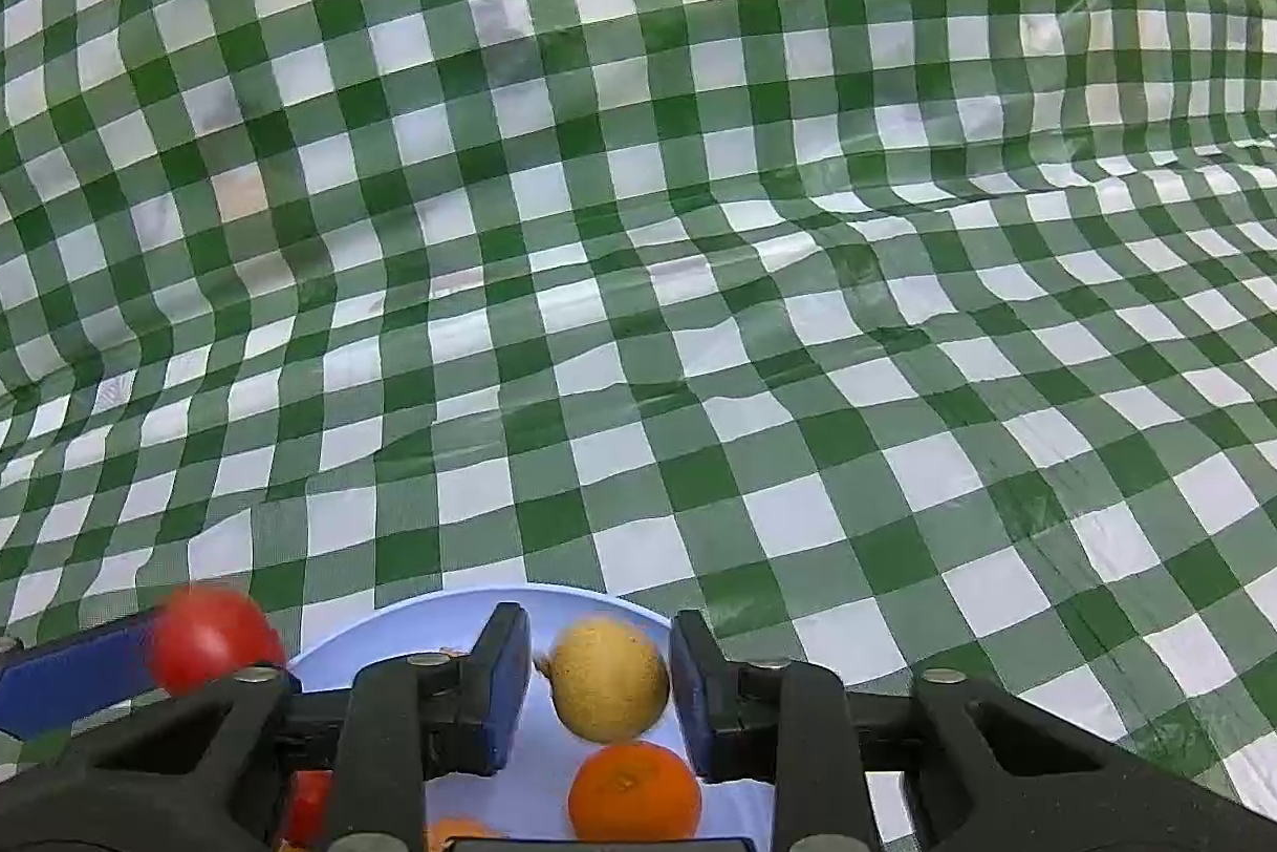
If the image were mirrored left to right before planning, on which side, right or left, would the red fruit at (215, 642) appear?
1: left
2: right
2
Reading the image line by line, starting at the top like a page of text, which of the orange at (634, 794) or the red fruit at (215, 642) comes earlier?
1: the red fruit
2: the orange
1
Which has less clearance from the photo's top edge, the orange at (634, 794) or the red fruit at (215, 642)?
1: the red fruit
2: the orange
1
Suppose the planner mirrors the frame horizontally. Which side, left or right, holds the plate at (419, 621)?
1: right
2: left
1
